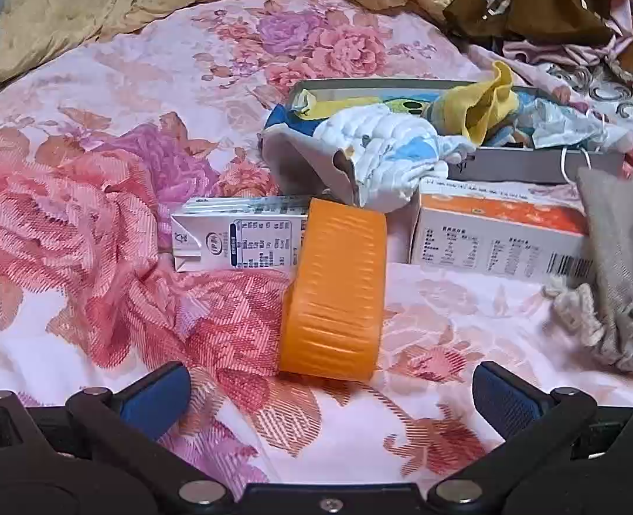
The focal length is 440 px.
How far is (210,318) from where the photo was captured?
0.206 m

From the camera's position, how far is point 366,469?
15.6cm

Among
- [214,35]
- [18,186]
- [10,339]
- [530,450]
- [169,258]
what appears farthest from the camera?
[214,35]

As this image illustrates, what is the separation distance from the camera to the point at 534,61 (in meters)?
0.647

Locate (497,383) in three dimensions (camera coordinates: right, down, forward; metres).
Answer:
(0.055, 0.039, 0.122)

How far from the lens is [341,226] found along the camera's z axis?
20.6 cm

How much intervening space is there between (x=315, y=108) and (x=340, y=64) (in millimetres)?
169

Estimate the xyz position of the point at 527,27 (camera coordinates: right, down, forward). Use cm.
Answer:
(36.0, -39.8, 61.8)

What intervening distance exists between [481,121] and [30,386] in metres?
0.364

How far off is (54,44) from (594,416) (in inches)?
31.52

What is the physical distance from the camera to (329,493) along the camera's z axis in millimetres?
59

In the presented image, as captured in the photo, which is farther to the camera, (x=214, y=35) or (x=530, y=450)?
(x=214, y=35)

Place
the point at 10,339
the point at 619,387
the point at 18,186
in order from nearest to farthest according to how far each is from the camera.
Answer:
the point at 10,339, the point at 619,387, the point at 18,186

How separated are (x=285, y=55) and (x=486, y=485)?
0.714 m

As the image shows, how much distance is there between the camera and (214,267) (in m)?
0.264

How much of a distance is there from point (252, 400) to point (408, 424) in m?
0.066

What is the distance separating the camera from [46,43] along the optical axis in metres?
0.555

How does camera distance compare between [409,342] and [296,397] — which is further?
[409,342]

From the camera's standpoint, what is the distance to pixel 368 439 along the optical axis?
169 millimetres

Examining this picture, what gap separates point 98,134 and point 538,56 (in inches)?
27.26

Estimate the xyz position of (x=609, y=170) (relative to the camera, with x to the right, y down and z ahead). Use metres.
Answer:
(0.287, -0.086, 0.355)

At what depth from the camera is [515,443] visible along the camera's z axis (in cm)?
6.9

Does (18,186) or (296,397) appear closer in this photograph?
(296,397)
